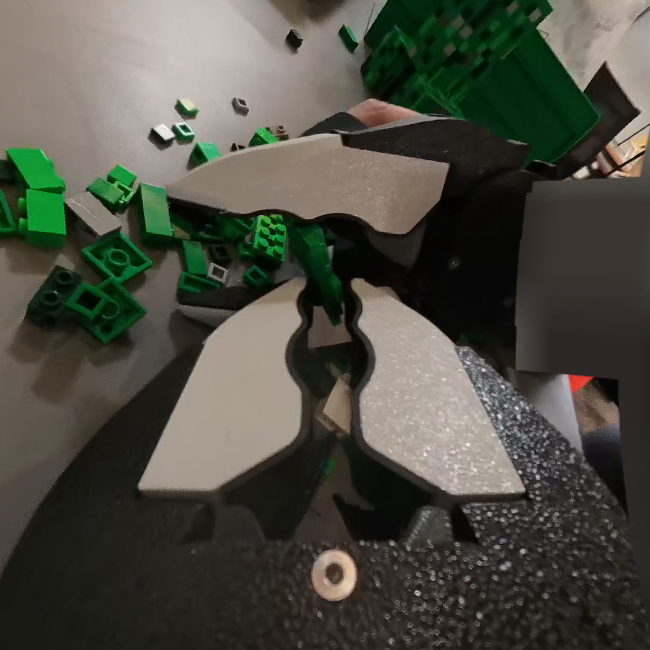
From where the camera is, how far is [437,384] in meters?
0.085

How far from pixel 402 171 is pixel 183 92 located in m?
0.145

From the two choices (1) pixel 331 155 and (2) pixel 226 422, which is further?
(1) pixel 331 155

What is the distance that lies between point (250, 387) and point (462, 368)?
48 millimetres

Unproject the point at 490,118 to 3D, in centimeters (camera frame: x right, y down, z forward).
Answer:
(20.7, -25.9, 46.3)

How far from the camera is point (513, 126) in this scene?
0.467m

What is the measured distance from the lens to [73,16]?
0.569ft

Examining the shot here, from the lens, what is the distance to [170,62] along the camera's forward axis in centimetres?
20.3

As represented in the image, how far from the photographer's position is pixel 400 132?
118 mm

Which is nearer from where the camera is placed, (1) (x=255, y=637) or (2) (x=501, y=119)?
(1) (x=255, y=637)

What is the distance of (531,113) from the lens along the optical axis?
451 mm

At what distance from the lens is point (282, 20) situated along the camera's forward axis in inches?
12.28

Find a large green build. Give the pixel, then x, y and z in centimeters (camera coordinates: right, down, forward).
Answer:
[465, 51], at (12.2, -23.6, 31.7)

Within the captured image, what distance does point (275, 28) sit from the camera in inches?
11.73

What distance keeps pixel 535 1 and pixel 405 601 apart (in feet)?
1.350

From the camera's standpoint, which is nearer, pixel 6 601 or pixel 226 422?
pixel 6 601

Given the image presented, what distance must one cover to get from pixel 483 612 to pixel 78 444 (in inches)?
4.24

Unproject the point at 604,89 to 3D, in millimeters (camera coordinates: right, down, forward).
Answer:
(1653, -1396, 2175)
